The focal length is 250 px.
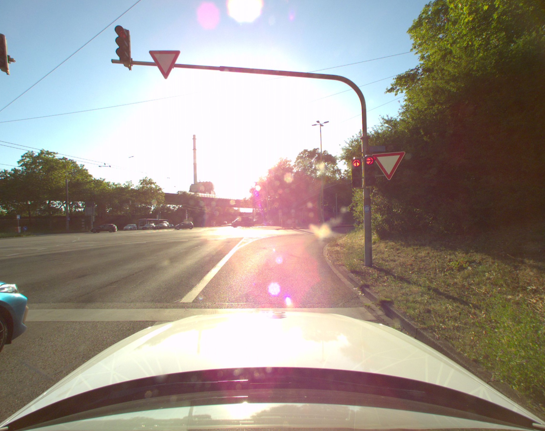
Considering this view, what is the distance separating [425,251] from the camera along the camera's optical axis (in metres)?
7.14

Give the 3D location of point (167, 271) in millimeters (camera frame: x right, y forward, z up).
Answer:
(-3220, 7322, -1676)

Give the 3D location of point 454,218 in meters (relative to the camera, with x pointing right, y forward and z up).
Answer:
(5.15, 7.25, -0.09)

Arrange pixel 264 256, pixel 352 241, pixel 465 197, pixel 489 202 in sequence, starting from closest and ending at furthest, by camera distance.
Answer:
pixel 489 202, pixel 465 197, pixel 264 256, pixel 352 241

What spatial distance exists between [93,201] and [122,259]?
6246 cm

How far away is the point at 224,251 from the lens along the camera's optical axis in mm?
11675

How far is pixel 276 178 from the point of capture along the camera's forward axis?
78.1 meters

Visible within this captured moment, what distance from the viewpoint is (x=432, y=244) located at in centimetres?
762

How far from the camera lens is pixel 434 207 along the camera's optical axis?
8057mm

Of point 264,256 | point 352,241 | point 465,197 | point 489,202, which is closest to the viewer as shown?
point 489,202

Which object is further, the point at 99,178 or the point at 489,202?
the point at 99,178

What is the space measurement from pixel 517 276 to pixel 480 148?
436 centimetres

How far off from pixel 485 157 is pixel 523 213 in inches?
76.5

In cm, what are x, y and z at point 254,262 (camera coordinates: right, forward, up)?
(-66, 845, -162)

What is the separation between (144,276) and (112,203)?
65.3m

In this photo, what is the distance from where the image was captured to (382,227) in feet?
37.6

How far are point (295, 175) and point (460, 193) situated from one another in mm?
71873

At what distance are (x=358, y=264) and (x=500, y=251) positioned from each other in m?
2.92

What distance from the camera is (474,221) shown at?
689 cm

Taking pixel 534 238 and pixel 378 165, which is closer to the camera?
pixel 534 238

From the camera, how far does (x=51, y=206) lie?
52.1 m

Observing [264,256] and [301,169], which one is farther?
[301,169]

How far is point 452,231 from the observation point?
7.25 m
